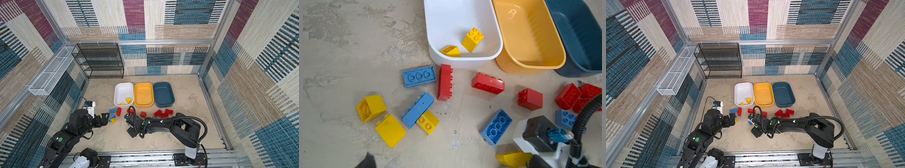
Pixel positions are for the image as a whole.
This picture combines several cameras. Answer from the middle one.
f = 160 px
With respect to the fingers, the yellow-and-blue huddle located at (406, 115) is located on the left.
